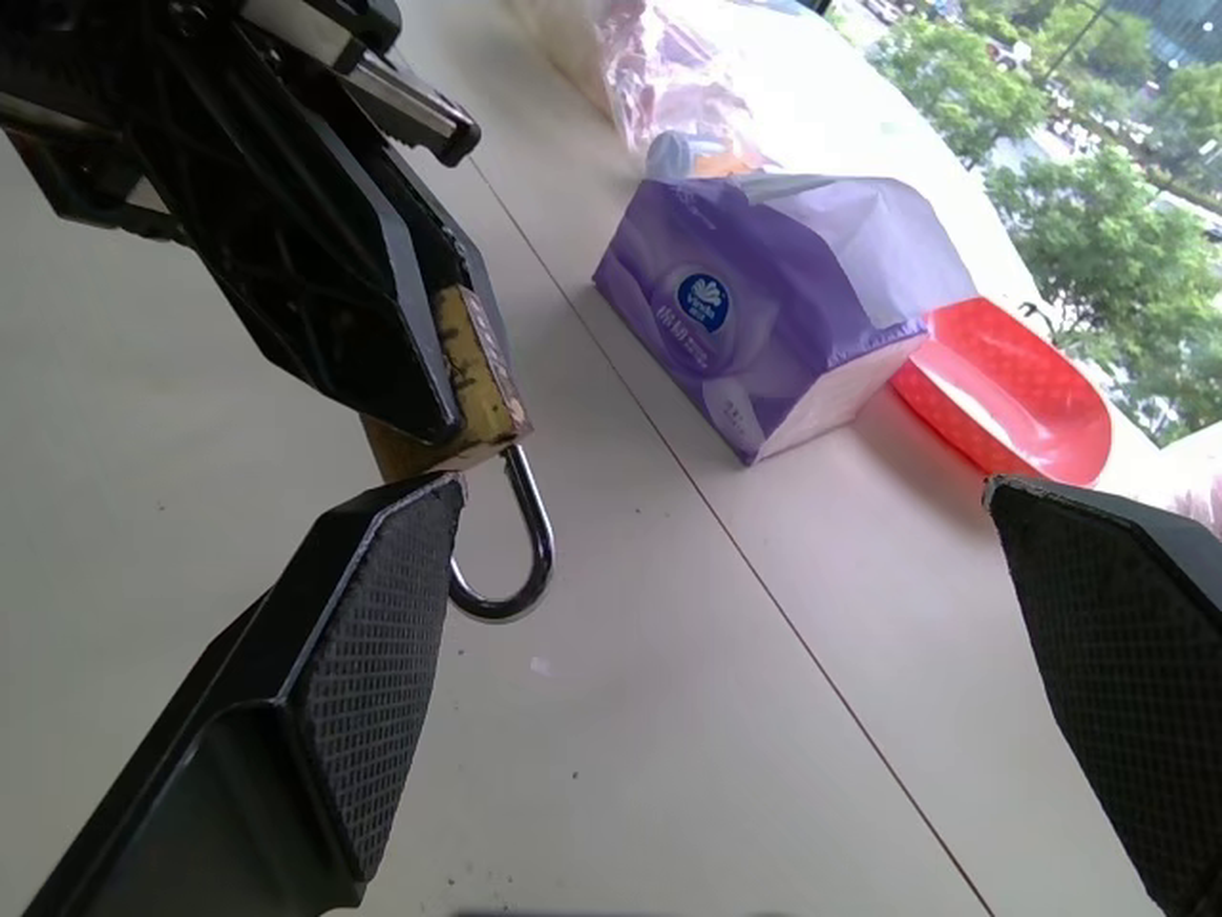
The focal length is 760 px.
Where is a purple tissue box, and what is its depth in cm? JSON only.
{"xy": [732, 291], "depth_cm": 31.0}
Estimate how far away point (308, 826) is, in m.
0.063
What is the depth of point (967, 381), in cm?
41.8
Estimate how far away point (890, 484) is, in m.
0.383
